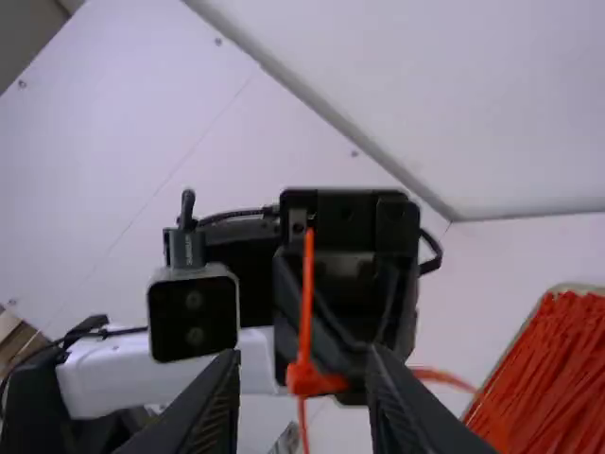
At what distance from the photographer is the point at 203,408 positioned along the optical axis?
6.4 cm

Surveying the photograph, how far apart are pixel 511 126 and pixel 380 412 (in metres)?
0.586

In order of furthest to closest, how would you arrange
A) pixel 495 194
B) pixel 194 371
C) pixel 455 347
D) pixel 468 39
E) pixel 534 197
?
pixel 495 194 > pixel 534 197 > pixel 455 347 > pixel 468 39 > pixel 194 371

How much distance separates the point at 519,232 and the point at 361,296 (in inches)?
24.76

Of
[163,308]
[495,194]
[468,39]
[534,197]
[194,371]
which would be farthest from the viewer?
[495,194]

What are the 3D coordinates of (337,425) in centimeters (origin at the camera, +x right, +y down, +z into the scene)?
(6.9, 40.0, 76.2)

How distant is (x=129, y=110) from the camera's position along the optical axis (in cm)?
83.2

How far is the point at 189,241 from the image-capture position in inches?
6.98

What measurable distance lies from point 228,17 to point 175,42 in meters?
0.135

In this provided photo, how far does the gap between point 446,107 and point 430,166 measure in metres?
0.219

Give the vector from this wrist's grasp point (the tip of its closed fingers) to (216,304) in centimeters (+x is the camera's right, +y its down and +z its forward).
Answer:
(-4.2, 0.0, 8.3)

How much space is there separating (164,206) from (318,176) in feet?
1.185

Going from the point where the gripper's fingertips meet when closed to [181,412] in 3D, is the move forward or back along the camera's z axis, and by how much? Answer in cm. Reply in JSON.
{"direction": "back", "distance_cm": 3.2}

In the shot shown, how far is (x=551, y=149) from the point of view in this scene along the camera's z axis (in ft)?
1.746

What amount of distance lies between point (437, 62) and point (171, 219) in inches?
24.28

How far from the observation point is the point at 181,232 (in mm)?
176

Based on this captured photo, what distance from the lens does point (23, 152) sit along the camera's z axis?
0.801 metres

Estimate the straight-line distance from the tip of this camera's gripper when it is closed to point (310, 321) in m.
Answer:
0.043

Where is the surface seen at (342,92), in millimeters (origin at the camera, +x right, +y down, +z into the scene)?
(84, -300, 799)

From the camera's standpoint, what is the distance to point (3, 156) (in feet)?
2.613

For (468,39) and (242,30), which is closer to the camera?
(468,39)

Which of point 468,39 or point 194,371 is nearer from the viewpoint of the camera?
point 194,371

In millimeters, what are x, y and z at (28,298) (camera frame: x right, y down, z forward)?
(-593, 145, 792)

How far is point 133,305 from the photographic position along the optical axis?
0.817 metres

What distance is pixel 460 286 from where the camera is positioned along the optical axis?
0.716 meters

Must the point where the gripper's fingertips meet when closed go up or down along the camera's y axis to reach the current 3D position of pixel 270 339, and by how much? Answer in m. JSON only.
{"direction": "down", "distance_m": 0.042}
